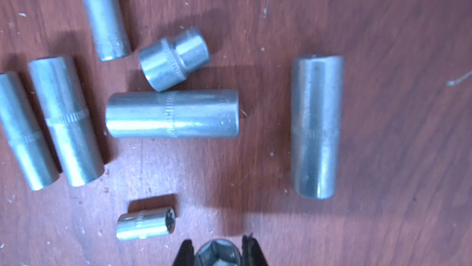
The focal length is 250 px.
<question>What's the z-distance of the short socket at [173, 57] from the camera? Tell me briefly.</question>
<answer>About 8.1 centimeters.</answer>
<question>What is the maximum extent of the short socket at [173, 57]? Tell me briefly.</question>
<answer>Best guess, 2.2 centimeters.</answer>
